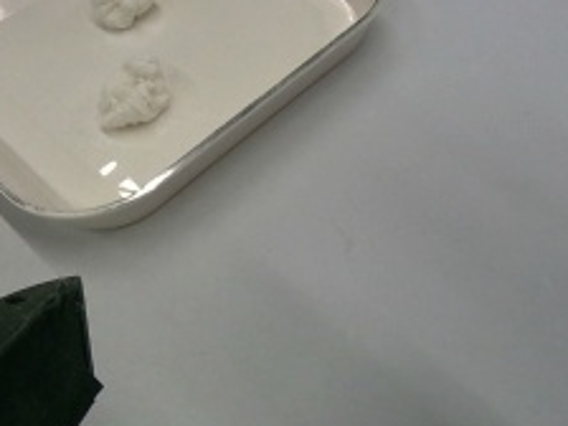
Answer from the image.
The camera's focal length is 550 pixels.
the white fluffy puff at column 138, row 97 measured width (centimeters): 2.2
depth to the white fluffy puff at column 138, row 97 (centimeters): 17.8
